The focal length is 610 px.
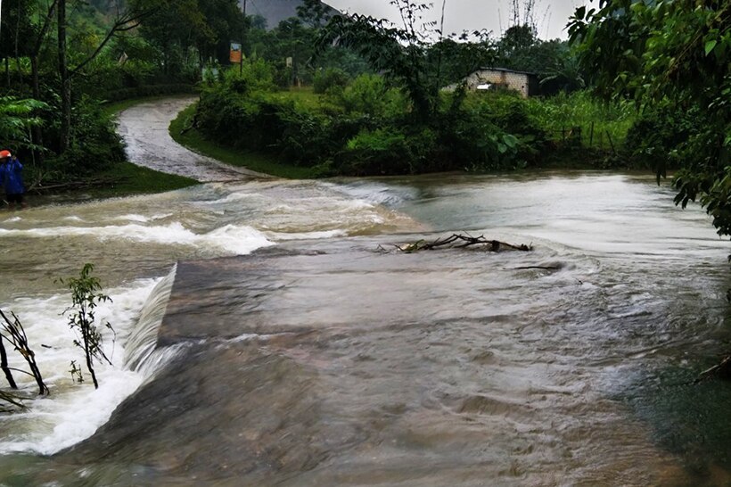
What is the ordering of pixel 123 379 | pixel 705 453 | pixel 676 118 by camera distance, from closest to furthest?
pixel 705 453 < pixel 123 379 < pixel 676 118

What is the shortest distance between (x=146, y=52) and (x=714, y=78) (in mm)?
18527

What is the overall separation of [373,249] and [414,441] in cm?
522

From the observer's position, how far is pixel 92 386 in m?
4.81

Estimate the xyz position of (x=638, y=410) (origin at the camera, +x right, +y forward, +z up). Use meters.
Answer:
(1.65, 3.68, -1.01)

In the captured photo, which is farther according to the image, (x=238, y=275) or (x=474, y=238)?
(x=474, y=238)

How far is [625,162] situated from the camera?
21.5 m

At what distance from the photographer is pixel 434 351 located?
4539 millimetres

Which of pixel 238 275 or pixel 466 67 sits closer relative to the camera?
pixel 238 275

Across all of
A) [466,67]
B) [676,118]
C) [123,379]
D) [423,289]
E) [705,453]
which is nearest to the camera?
[705,453]

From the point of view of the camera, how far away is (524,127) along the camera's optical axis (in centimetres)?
2262

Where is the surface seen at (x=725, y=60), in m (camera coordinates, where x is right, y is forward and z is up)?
(1.93, 3.26, 0.98)

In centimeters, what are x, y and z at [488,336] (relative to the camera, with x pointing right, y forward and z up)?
(97, 484, -74)

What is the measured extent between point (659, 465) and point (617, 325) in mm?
2227

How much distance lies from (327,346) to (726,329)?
3310 mm

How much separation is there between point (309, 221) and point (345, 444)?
29.4ft

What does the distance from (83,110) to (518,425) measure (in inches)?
809

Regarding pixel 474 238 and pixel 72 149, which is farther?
pixel 72 149

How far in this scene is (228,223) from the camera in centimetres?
1197

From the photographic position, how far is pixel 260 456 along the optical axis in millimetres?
3273

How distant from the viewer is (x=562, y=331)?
5000 mm

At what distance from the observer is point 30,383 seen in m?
4.89

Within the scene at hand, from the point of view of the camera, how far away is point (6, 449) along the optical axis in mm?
3715
